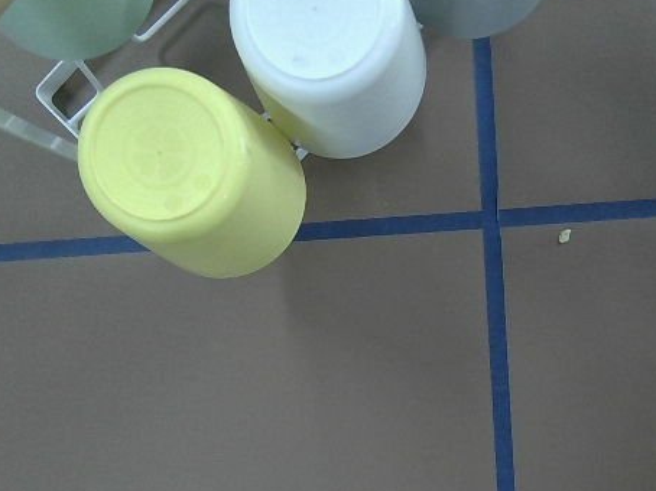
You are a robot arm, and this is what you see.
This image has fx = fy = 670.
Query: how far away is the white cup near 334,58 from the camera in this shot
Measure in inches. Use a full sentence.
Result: The distance between the lens and the white cup near 334,58 is 8.6 in.
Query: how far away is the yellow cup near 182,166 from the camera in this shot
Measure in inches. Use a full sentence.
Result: The distance between the lens and the yellow cup near 182,166 is 8.6 in.
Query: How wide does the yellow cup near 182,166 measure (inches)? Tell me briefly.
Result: The yellow cup near 182,166 is roughly 2.2 in across.
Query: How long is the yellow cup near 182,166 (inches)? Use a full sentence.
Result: The object referred to as the yellow cup near 182,166 is roughly 3.7 in long.
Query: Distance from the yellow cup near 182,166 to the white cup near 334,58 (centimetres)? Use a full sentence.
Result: The distance of the white cup near 334,58 from the yellow cup near 182,166 is about 6.0 cm.
